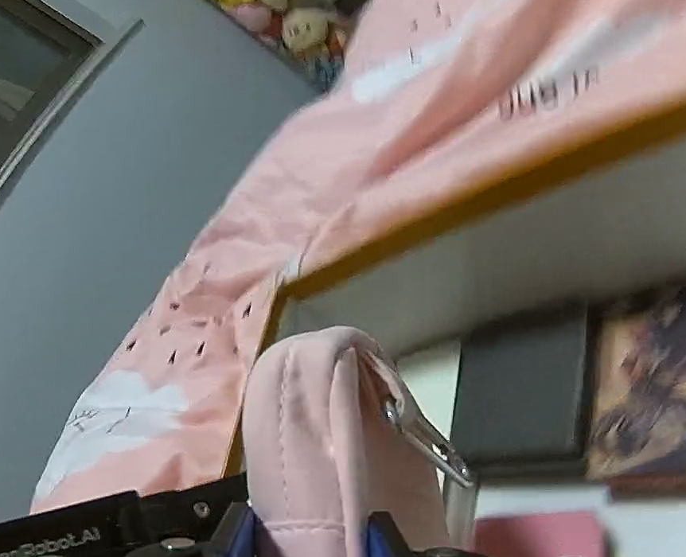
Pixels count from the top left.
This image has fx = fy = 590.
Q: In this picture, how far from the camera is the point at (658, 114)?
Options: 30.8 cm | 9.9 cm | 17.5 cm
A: 17.5 cm
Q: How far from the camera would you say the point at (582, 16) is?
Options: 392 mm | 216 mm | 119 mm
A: 392 mm
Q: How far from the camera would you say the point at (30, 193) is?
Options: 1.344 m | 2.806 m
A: 1.344 m
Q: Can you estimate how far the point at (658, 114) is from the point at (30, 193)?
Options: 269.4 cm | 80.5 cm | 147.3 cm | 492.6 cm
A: 147.3 cm
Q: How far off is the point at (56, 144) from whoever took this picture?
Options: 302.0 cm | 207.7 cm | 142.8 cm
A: 142.8 cm
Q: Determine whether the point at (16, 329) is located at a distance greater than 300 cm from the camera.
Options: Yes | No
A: No
